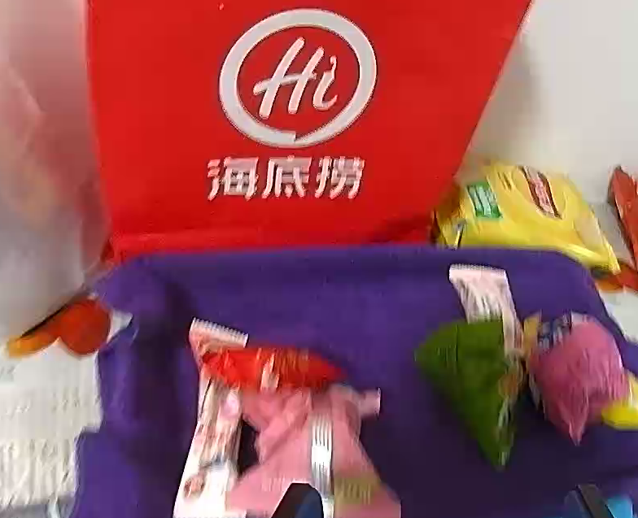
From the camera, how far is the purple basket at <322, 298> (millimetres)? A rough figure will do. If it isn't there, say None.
345
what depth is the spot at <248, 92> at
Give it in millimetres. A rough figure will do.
264
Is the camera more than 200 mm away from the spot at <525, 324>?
yes
